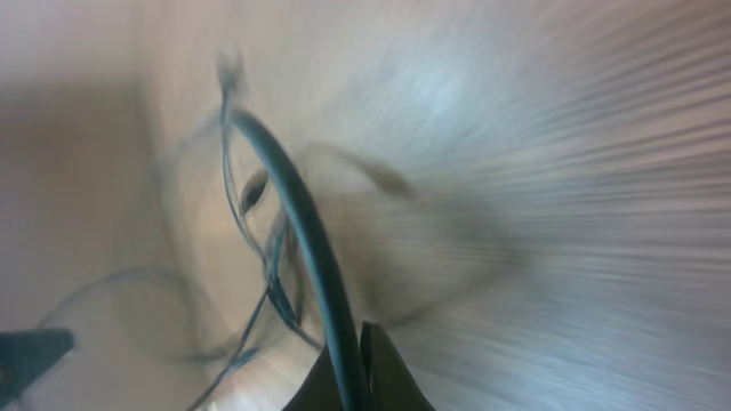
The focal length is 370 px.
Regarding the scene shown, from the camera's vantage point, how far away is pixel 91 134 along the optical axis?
785 millimetres

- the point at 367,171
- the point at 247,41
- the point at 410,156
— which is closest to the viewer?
the point at 410,156

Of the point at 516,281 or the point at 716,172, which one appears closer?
the point at 716,172

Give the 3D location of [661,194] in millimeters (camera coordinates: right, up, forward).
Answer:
(69, 2, 85)

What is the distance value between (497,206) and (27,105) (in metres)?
0.968

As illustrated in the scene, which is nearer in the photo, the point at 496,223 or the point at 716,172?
the point at 716,172

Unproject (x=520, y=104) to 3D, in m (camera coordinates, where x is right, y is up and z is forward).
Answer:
(0.046, 0.029, 0.108)

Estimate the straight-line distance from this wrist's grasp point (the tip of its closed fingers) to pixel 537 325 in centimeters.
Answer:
6.2

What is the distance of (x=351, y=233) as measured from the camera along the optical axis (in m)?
0.201

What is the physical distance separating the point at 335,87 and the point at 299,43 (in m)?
0.041

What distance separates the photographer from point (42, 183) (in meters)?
0.726

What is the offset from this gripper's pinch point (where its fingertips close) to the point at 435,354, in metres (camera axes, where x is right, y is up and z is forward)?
(0.033, -0.032, 0.070)

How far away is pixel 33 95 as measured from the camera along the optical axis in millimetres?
747

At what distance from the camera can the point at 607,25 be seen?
8.7 cm

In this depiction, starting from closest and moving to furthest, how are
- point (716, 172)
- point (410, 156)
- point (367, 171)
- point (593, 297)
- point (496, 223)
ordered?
1. point (716, 172)
2. point (593, 297)
3. point (496, 223)
4. point (410, 156)
5. point (367, 171)

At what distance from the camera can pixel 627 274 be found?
94 millimetres

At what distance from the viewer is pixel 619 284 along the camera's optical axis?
0.096 m

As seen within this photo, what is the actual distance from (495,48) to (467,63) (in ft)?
0.035

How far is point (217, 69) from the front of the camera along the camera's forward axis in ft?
1.069

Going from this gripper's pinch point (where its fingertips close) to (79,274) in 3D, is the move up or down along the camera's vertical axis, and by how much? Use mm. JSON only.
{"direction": "down", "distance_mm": 102}

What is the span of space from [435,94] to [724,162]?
0.081 m

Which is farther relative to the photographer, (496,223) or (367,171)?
(367,171)

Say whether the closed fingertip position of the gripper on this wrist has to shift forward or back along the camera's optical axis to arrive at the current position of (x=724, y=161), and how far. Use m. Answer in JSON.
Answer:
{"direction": "back", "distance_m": 0.019}

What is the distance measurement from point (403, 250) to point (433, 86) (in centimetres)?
7.2

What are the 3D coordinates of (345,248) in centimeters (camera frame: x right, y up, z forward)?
(-0.9, -2.5, 20.9)

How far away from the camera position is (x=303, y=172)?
232mm

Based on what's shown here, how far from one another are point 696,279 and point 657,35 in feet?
0.180
